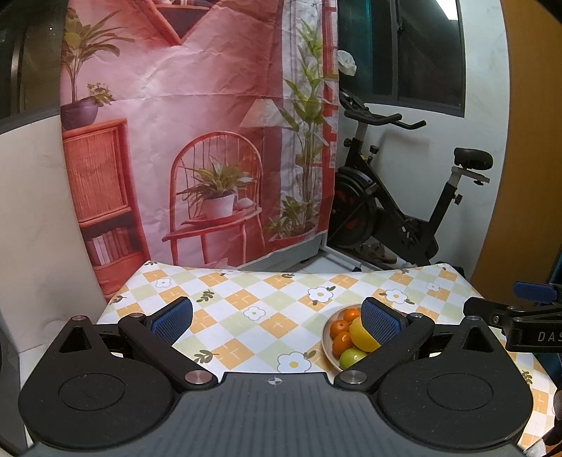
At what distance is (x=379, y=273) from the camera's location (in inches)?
25.71

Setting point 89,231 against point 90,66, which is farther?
point 89,231

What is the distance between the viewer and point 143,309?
50.5 cm

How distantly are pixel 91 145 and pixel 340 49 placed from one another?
1869 millimetres

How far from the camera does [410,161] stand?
1.40m

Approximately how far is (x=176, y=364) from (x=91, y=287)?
985 mm

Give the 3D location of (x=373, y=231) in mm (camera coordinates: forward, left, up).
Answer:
(1476, -578, 36)

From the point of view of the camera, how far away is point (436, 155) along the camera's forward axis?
49.27 inches

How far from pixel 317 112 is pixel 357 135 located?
30.1cm

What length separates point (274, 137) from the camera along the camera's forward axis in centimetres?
106.8

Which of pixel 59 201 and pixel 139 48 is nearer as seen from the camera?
pixel 139 48

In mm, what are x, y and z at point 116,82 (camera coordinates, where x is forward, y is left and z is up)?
(578, 475, 466)

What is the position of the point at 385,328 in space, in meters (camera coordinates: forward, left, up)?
(0.107, -0.050, -0.041)

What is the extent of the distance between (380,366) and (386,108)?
5.652 ft

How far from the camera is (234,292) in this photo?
579mm

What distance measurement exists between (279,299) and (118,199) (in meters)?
0.59

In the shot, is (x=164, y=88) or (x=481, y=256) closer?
(x=164, y=88)

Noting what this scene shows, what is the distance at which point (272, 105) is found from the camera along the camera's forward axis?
99.2cm

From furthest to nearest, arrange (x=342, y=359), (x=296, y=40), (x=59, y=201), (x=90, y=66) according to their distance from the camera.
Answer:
(x=296, y=40)
(x=59, y=201)
(x=90, y=66)
(x=342, y=359)

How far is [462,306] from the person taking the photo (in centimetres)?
49.6

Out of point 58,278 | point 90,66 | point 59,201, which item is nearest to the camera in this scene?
point 90,66

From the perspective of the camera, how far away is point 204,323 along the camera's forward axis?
1.586ft

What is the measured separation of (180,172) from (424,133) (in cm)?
132.0
